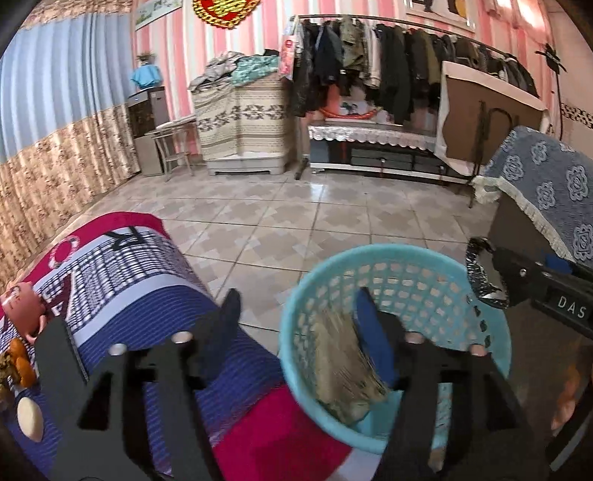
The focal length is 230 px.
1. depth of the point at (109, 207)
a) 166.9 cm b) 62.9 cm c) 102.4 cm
a) 166.9 cm
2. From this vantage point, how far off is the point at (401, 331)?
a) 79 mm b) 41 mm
a) 79 mm
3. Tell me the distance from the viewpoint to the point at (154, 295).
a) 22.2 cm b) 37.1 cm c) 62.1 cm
a) 22.2 cm
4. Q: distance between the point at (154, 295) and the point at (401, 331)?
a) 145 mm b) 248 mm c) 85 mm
b) 248 mm
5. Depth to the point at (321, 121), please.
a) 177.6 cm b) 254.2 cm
a) 177.6 cm
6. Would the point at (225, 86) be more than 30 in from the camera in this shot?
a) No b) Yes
b) Yes
